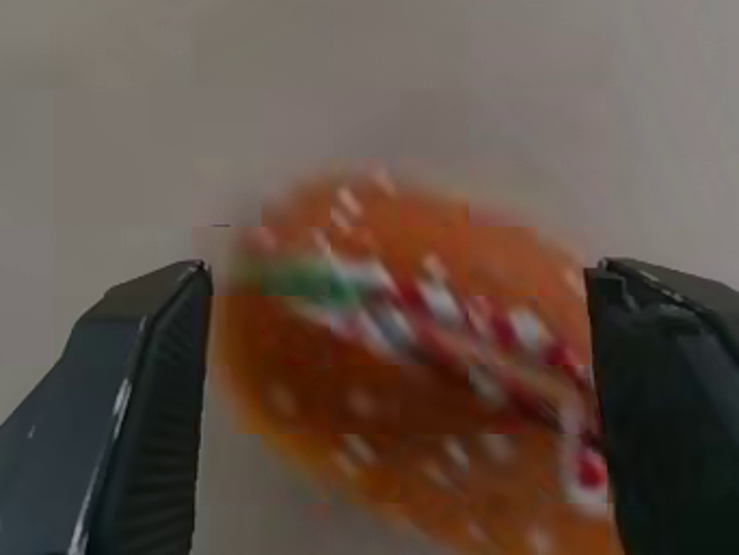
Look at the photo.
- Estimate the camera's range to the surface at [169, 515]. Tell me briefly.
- The camera sees the surface at [169, 515] at a depth of 3.0 in.
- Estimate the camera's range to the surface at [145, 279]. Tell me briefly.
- The camera sees the surface at [145, 279] at a depth of 3.4 in.
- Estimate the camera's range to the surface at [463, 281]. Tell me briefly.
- The camera sees the surface at [463, 281] at a depth of 4.6 in.
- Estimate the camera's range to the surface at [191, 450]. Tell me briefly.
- The camera sees the surface at [191, 450] at a depth of 3.3 in.
